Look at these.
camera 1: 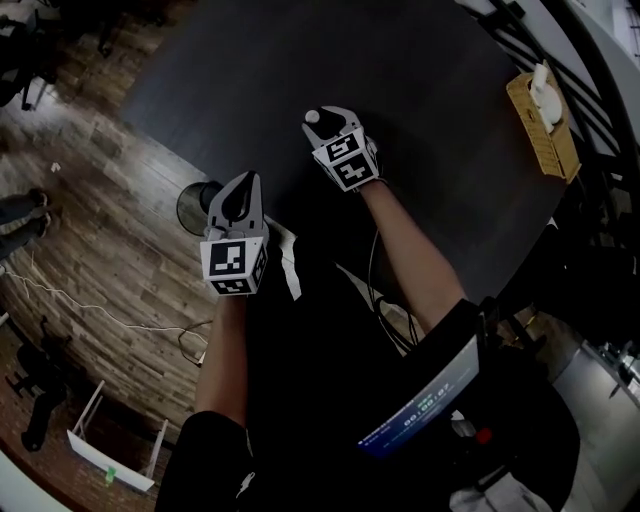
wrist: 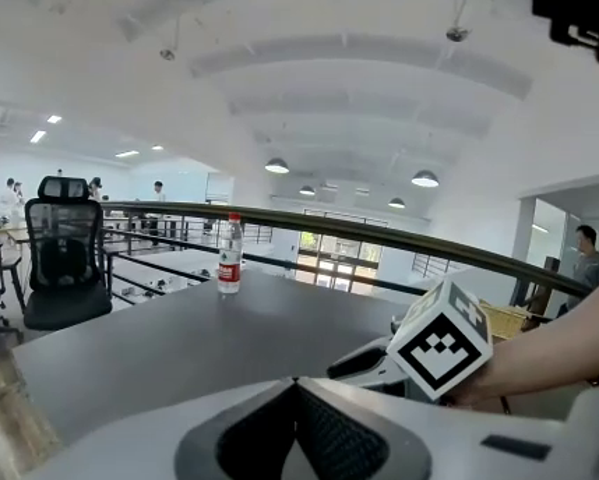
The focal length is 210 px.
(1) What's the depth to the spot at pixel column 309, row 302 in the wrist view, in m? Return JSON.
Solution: {"value_m": 0.618}
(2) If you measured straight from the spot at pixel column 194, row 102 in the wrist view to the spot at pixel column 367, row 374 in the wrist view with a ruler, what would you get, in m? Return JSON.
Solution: {"value_m": 5.082}
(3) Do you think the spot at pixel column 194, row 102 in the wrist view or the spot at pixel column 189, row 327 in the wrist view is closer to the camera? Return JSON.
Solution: {"value": "spot at pixel column 189, row 327 in the wrist view"}
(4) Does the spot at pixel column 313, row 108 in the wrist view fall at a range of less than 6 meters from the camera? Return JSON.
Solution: {"value": true}
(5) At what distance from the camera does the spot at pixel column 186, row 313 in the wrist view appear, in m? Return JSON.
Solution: {"value_m": 0.401}
